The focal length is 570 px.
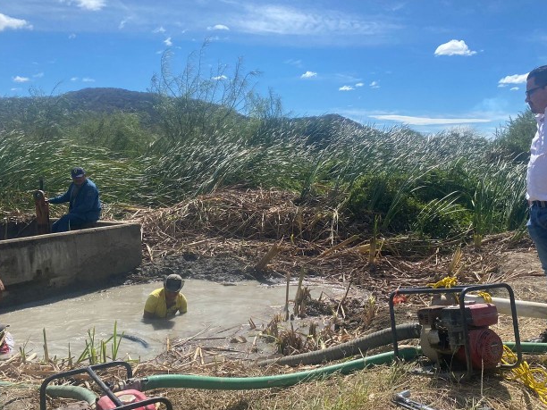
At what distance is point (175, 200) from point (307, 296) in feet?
19.2

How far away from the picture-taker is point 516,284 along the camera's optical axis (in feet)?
21.1

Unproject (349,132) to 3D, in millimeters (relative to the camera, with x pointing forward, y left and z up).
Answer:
(16760, -2236, 2140)

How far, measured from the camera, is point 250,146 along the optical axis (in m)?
14.6

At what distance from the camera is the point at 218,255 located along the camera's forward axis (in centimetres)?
897

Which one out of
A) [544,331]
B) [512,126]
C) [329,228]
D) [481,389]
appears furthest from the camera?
[512,126]

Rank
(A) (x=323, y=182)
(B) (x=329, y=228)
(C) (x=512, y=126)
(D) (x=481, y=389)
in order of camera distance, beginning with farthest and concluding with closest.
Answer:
(C) (x=512, y=126), (A) (x=323, y=182), (B) (x=329, y=228), (D) (x=481, y=389)

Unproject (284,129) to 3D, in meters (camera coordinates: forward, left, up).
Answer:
(17.85, -0.35, 2.38)

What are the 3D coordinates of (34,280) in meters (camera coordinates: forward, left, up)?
(7.26, 3.00, -0.94)

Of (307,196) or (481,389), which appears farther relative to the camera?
(307,196)

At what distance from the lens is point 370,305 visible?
5492mm

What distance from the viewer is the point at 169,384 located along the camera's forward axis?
125 inches

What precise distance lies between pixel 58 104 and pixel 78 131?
4.49 metres

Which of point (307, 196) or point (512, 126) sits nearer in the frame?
point (307, 196)

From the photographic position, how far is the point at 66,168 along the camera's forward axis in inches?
456

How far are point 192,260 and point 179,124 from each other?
9572 mm

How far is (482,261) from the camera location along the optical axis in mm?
7821

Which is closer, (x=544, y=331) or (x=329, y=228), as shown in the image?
(x=544, y=331)

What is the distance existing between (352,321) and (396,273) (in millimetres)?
2293

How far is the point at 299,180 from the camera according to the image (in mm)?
12532

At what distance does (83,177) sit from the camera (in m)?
8.66

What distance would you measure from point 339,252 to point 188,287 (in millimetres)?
2463

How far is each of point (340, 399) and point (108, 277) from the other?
5.73m
